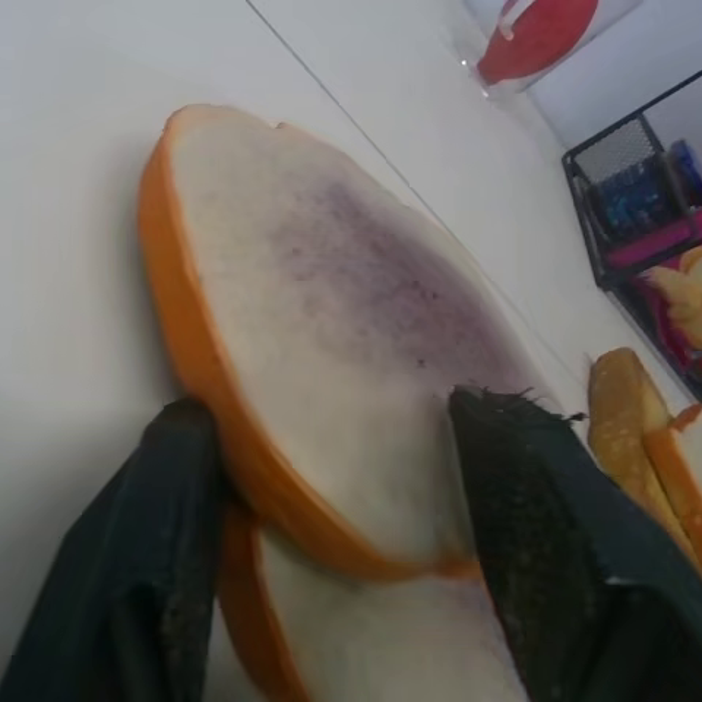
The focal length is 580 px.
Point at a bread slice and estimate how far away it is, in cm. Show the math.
Position in the image: (326, 315)
Edge pixels: (201, 105), (460, 557)
Size in the image = sqrt((460 - 201)**2 + (557 - 105)**2) = 521 px
True size ~ 10.1 cm
Depth = focal length * true size / size in the image = 580 * 10.1 / 521 = 11.2 cm
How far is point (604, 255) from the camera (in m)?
0.426
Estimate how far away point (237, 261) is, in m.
0.100
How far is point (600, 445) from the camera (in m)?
0.239
